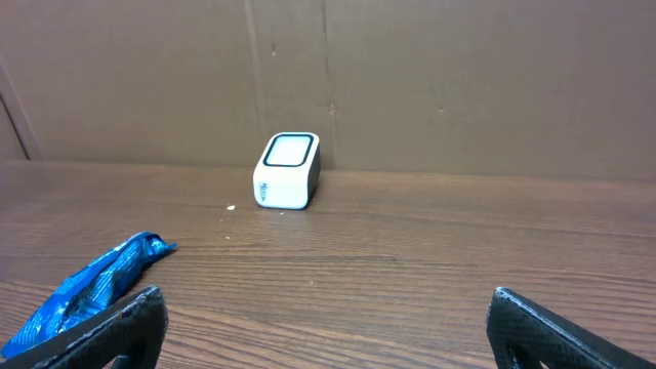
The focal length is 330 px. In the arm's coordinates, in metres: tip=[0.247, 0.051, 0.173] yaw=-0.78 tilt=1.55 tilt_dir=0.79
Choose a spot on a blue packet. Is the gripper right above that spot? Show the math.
Blue packet: pixel (96, 286)
Going straight down, the gripper lands: below the picture
Gap right in the picture: about -0.249 m
Gap up in the picture: about 0.189 m
Picture right, in the arm's axes = (cos(yaw), sin(yaw)) = (cos(-0.78), sin(-0.78)) = (0.711, -0.703)
Picture up, in the arm's axes = (-sin(yaw), cos(yaw)) = (0.703, 0.711)
Move = gap right * picture right + gap up * picture up = -0.249 * (0.711, -0.703) + 0.189 * (0.703, 0.711) = (-0.044, 0.309) m
New position = tip + move = (0.247, 0.051) + (-0.044, 0.309) = (0.203, 0.360) m
Length of the move = sqrt((-0.044)^2 + 0.309^2) = 0.312 m
Lined up (within 0.02 m)? 0.312 >= 0.02, so no
